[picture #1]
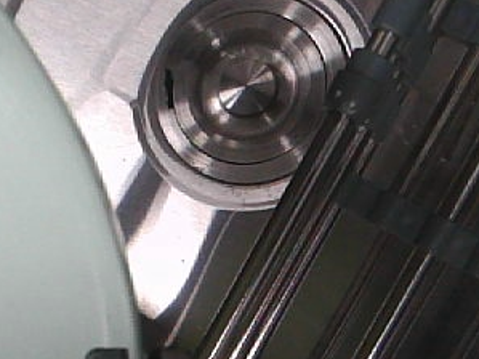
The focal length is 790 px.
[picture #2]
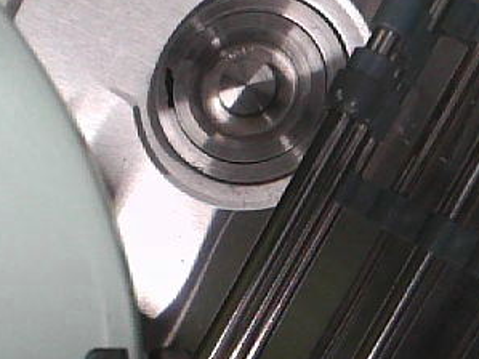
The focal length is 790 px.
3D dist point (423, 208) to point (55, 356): 265 mm
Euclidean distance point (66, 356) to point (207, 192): 309 mm
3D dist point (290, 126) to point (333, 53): 43 mm
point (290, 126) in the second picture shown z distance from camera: 430 mm
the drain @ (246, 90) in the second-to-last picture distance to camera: 439 mm
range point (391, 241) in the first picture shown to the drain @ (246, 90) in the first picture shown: 120 mm
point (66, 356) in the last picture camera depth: 125 mm
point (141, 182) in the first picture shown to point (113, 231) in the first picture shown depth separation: 327 mm
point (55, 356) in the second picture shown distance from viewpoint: 125 mm
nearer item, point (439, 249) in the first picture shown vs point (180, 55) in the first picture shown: point (439, 249) in the first picture shown
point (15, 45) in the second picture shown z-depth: 124 mm
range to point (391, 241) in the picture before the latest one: 376 mm
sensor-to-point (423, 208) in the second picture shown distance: 366 mm
